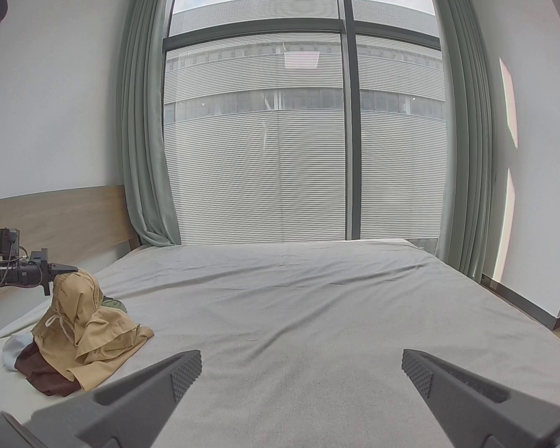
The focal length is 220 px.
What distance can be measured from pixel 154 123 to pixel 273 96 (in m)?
0.856

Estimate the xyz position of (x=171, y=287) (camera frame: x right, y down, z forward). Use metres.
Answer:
(-0.461, 0.256, 0.844)

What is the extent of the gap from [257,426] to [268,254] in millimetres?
977

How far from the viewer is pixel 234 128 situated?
1523mm

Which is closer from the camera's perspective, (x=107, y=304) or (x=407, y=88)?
(x=107, y=304)

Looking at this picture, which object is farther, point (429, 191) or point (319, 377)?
point (429, 191)

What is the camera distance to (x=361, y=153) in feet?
4.532

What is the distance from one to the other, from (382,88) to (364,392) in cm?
172.7

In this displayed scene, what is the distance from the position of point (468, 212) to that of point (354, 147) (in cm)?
98.3

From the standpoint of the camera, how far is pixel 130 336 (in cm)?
48.7

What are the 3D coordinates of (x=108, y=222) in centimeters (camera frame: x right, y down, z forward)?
(-113.1, -3.2, 123.6)

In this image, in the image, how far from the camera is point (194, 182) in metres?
1.593

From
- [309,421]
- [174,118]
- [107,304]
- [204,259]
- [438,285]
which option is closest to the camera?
[309,421]

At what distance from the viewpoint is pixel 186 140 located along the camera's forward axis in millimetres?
1551

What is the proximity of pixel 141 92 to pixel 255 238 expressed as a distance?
137.0 centimetres

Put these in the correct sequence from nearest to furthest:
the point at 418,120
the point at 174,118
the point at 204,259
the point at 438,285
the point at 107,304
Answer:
1. the point at 107,304
2. the point at 438,285
3. the point at 204,259
4. the point at 418,120
5. the point at 174,118

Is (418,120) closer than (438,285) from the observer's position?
No

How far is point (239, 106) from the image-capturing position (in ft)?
4.907

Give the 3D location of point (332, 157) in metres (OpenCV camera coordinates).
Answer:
(0.377, -0.491, 1.521)

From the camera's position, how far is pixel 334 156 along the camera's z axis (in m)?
1.521

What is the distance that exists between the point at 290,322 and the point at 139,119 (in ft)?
5.310

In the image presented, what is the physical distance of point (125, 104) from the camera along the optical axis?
1282 mm

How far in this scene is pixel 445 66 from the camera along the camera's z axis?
3.709 ft
